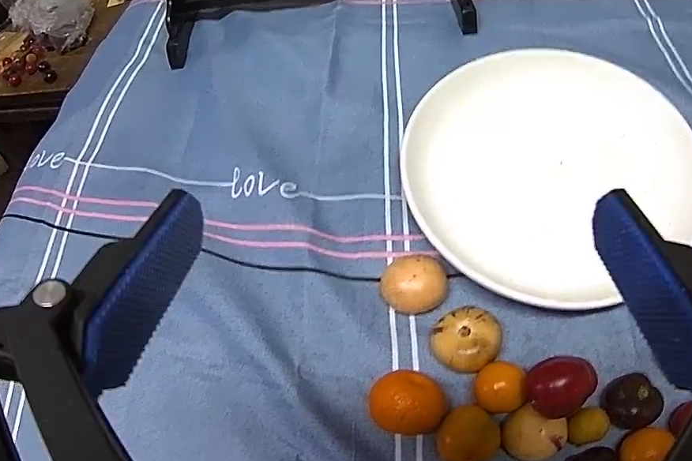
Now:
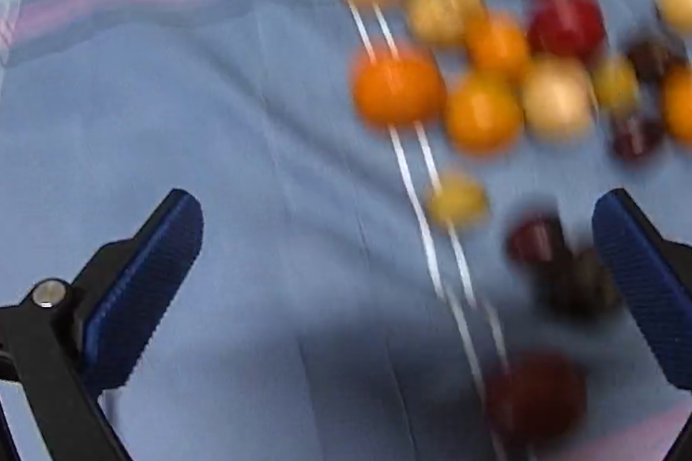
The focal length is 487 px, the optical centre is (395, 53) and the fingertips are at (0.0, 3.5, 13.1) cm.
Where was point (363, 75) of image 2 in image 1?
[382, 383]
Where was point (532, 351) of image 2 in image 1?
out of view
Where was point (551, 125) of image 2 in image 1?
[522, 457]
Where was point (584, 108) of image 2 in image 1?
[552, 450]
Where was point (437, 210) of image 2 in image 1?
out of view
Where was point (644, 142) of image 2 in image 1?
out of view
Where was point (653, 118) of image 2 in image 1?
[611, 454]
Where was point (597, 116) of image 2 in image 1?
[563, 454]
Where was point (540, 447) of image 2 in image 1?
out of view
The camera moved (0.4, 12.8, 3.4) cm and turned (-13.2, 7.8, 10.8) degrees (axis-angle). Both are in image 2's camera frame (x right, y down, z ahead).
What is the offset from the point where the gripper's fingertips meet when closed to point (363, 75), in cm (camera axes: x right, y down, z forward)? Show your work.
In image 1: (382, 383)
Lens distortion: too large to triangulate
Estimated depth ≈ 22.6 cm
Right of the camera = (x − centre x) × depth ÷ focal length = (363 − 395) × 22.6 ÷ 487 = -1.5 cm
Down from the camera = (y − centre y) × depth ÷ focal length = (75 − 53) × 22.6 ÷ 487 = 1.0 cm
Offset = (right, down, depth) − fingertips = (-1.5, 1.0, 22.6) − (0.0, 3.5, 13.1) = (-1.5, -2.5, 9.5) cm
Between the fingers? no
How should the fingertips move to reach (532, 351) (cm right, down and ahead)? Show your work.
In image 1: out of view, so can't triangulate
Estimated depth ≈ 17.1 cm
Right of the camera ≈ 5.8 cm
Down from the camera ≈ 12.6 cm
Offset = (right, down, depth) − fingertips = (5.8, 12.6, 17.1) − (0.0, 3.5, 13.1) = (5.8, 9.1, 4.0) cm
Between the fingers? no
